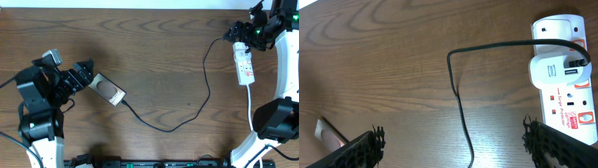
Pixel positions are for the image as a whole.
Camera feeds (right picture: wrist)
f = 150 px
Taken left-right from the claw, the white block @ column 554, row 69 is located 6 inches to the right.
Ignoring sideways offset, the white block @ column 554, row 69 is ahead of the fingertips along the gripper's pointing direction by 5 inches.
